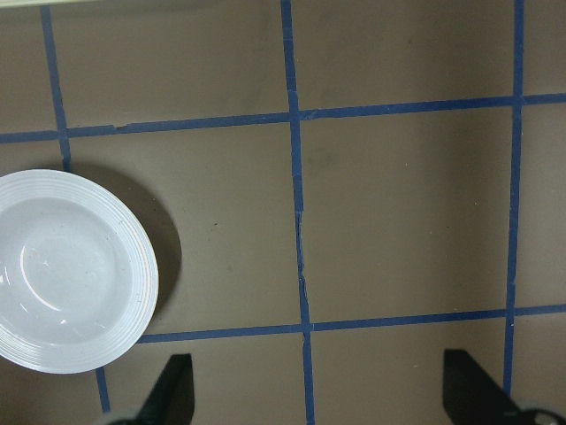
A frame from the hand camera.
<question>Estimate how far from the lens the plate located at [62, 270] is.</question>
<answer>45.4 centimetres</answer>
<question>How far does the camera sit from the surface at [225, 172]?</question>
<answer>44.5 centimetres</answer>
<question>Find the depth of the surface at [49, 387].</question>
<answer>48.5 centimetres</answer>
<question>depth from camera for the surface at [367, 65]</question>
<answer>42.8 centimetres</answer>
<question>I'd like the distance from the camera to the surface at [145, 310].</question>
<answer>43.5 centimetres</answer>
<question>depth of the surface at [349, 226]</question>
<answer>45.8 centimetres</answer>
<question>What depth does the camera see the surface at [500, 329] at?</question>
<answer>48.2 centimetres</answer>
